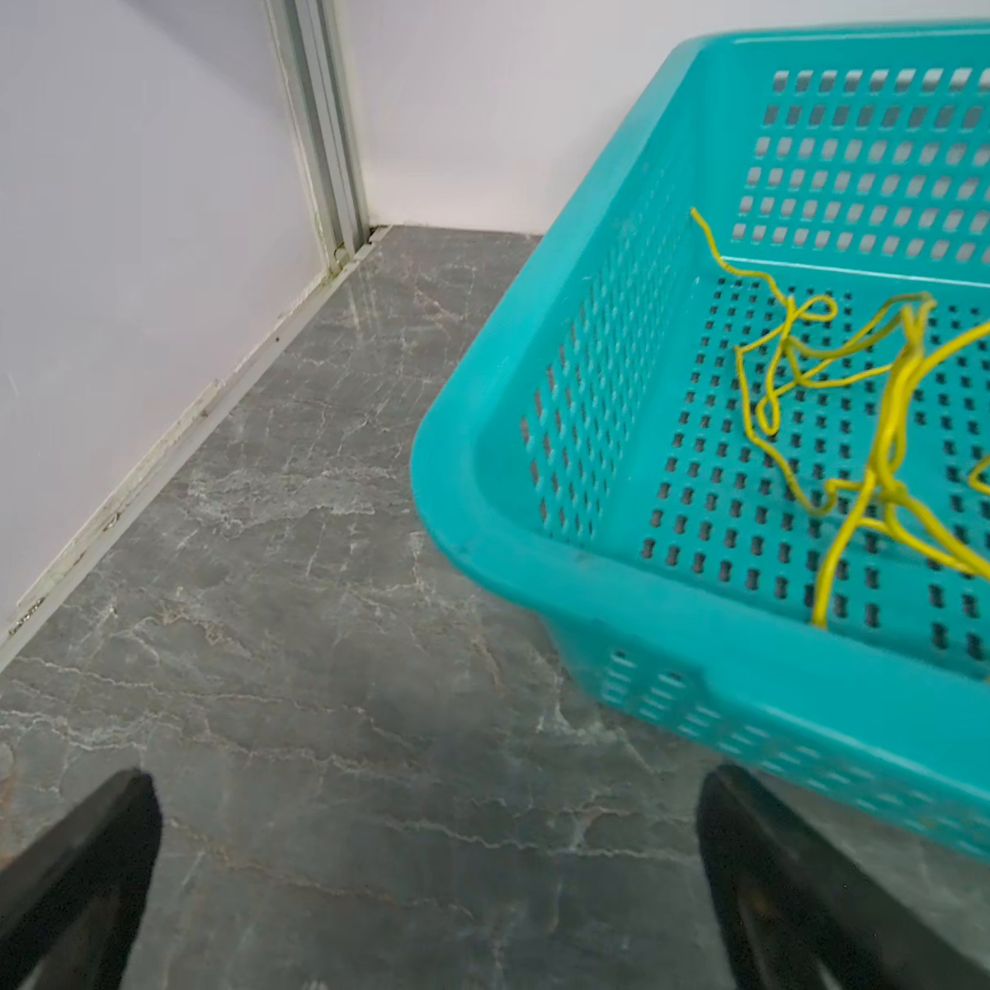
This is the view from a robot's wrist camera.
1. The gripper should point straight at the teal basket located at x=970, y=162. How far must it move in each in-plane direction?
0.271 meters to the right, 0.098 meters up.
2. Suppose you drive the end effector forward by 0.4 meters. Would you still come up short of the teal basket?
No.
